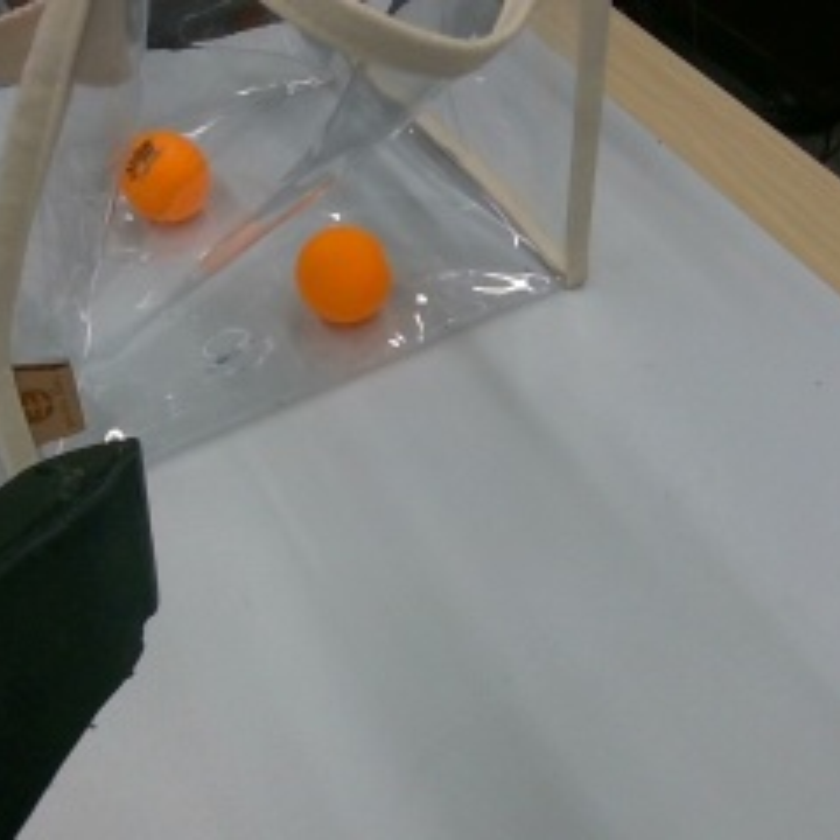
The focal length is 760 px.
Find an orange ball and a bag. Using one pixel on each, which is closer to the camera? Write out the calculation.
Orange ball: at (344, 274), depth: about 30.7 cm
Bag: at (236, 190), depth: about 37.8 cm
Compare the depths: 30.7 < 37.8
Answer: orange ball
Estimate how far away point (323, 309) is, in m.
0.315
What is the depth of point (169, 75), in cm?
42.5
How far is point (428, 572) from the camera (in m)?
0.269
